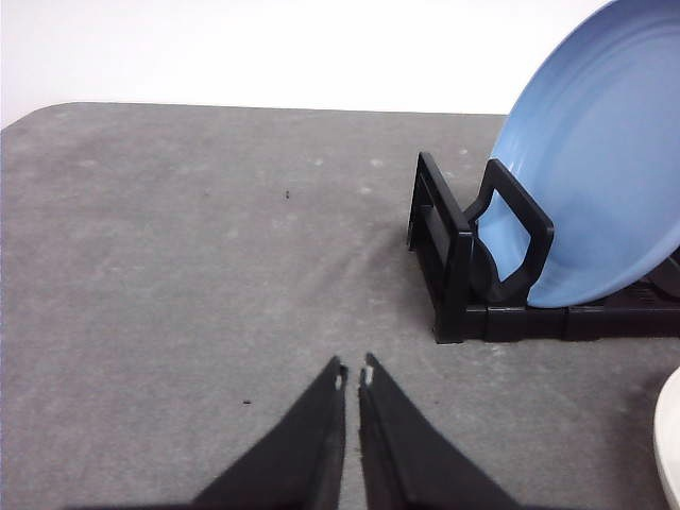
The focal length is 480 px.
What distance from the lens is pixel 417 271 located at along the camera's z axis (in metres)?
0.368

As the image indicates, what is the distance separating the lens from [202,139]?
587 millimetres

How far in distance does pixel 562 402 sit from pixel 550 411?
0.037 ft

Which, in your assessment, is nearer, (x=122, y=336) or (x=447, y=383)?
(x=447, y=383)

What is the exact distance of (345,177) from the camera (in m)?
0.510

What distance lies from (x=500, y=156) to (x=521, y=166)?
0.018 meters

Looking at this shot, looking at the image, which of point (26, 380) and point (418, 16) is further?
point (418, 16)

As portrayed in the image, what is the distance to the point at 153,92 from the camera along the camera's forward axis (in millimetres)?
695

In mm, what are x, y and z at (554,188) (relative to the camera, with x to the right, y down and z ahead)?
(143, -47, 347)

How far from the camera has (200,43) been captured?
661 mm

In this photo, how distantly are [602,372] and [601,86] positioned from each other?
0.186 m

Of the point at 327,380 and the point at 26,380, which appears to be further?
the point at 26,380

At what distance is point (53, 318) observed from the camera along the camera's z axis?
306mm

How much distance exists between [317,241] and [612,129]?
22.5 centimetres

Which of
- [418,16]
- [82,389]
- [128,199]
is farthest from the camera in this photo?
[418,16]

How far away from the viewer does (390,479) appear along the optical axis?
0.076m

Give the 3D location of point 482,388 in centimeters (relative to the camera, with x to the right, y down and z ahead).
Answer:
(7.2, 7.5, 27.2)

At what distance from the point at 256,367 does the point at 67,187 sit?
1.025ft

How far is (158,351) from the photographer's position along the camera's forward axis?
0.286 meters

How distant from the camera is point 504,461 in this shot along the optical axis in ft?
0.764

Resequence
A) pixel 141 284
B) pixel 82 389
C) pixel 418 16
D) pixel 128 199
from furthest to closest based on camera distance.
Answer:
pixel 418 16
pixel 128 199
pixel 141 284
pixel 82 389

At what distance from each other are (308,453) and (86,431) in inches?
8.16

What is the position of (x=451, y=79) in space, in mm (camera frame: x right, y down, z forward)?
(140, -252, 697)
